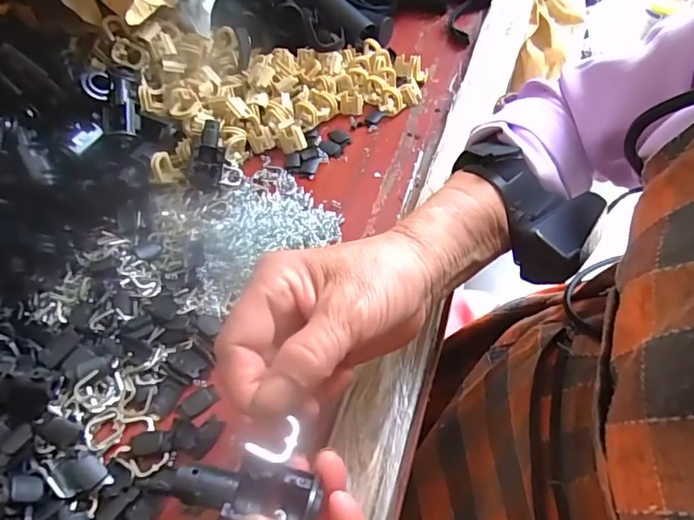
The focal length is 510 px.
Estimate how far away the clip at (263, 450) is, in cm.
18.4
